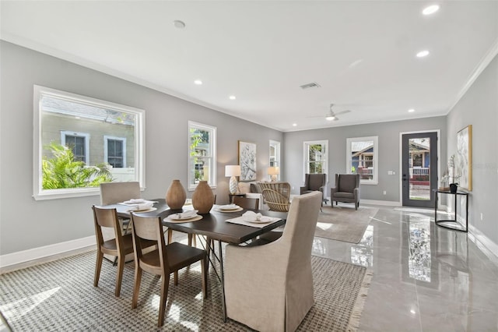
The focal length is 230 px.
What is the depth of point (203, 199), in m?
2.281
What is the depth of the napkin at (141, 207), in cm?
241.5
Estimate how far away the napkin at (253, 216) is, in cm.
191.6
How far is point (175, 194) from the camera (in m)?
2.428
